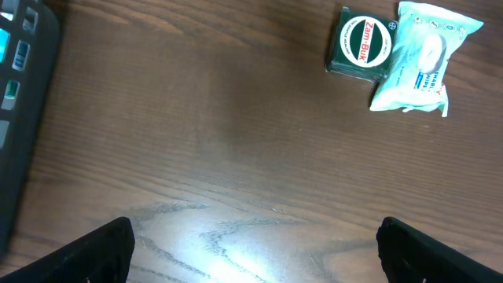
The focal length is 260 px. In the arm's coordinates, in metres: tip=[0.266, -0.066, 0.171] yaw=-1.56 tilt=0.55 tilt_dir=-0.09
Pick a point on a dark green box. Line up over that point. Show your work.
Dark green box: pixel (358, 59)
Where the gripper would land: (243, 188)
Error right in the picture ≈ 0.118 m
Error up in the picture ≈ 0.136 m
Picture right, in the arm's axes = (cos(yaw), sin(yaw)) = (cos(-1.56), sin(-1.56)) = (0.011, -1.000)
Picture up, in the arm's axes = (-sin(yaw), cos(yaw)) = (1.000, 0.011)
Move = error right × picture right + error up × picture up = 0.118 × (0.011, -1.000) + 0.136 × (1.000, 0.011) = (0.137, -0.117) m
Goal = tip + move = (0.266, -0.066) + (0.137, -0.117) = (0.403, -0.183) m
Length of the move = √(0.137² + (-0.117)²) = 0.180 m
Lined up already (within 0.02 m)? 0.180 ≥ 0.02, so no
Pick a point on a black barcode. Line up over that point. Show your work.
Black barcode: pixel (23, 46)
Where the gripper would land: (243, 188)
Error right in the picture ≈ -0.201 m
Error up in the picture ≈ 0.130 m
Picture right, in the arm's axes = (cos(yaw), sin(yaw)) = (cos(-1.56), sin(-1.56)) = (0.011, -1.000)
Picture up, in the arm's axes = (-sin(yaw), cos(yaw)) = (1.000, 0.011)
Move = error right × picture right + error up × picture up = -0.201 × (0.011, -1.000) + 0.130 × (1.000, 0.011) = (0.128, 0.202) m
Goal = tip + move = (0.266, -0.066) + (0.128, 0.202) = (0.394, 0.136) m
Length of the move = √(0.128² + 0.202²) = 0.239 m
Lined up already (within 0.02 m)? 0.239 ≥ 0.02, so no
